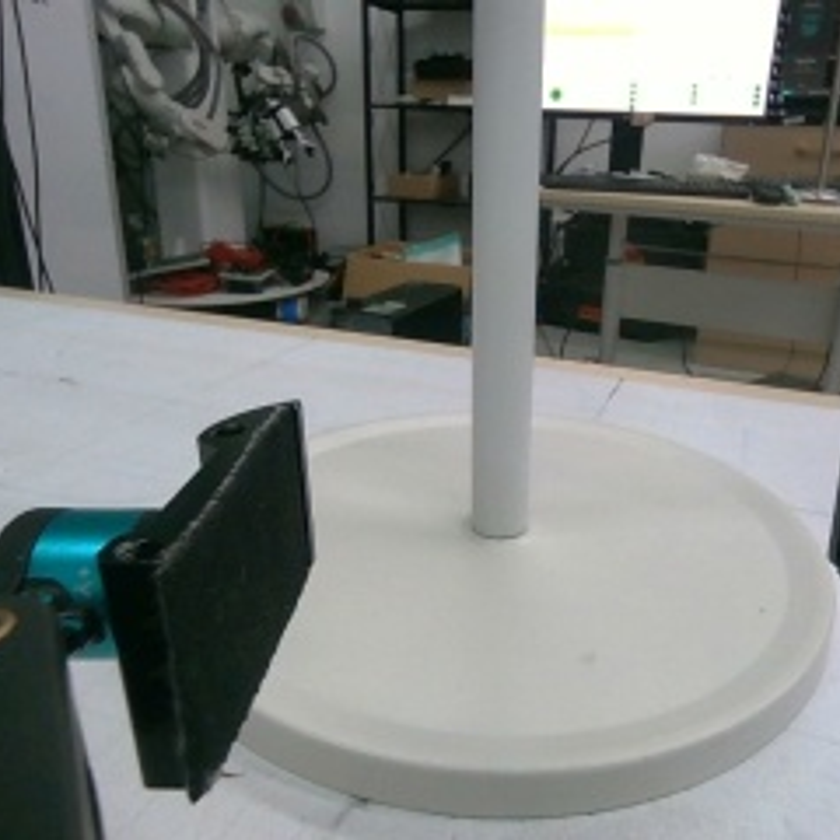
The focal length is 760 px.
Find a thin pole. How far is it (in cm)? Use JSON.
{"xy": [505, 264], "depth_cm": 21.4}
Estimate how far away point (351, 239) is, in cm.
338.8
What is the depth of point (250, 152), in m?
2.829
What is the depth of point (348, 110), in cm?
324.5
